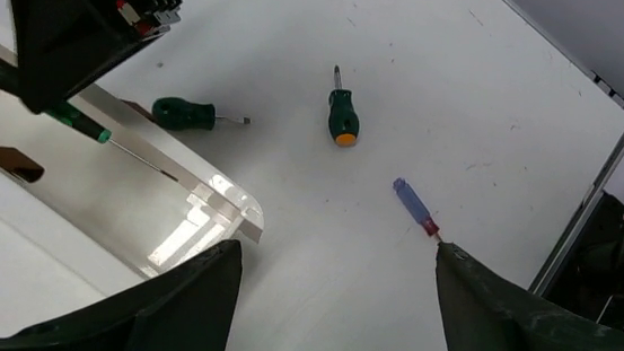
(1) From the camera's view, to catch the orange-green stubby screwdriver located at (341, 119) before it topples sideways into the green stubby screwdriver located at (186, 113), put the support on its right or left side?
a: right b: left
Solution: b
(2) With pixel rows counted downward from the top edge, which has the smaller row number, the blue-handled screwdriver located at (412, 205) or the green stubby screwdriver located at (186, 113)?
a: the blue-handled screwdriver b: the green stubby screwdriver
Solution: b
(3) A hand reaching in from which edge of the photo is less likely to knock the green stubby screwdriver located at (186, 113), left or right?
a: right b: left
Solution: a
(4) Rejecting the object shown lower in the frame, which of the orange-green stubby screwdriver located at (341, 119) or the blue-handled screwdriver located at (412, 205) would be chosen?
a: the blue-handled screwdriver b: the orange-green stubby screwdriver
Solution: b
